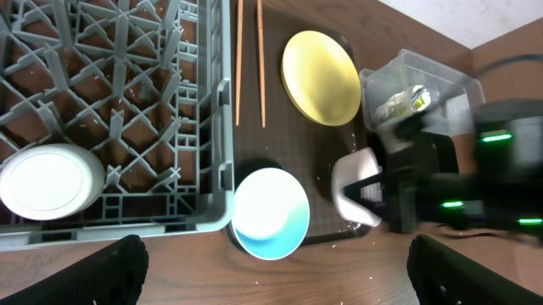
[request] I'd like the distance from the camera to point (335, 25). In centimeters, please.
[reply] 58.5 cm
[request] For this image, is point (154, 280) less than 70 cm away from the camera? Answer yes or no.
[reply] yes
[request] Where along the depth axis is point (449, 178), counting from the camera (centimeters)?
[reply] 29.5 cm
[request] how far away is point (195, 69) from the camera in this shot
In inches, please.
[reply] 15.3 in
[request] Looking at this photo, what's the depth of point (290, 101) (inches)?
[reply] 18.8 in
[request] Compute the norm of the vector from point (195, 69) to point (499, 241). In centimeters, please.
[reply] 92.3 cm
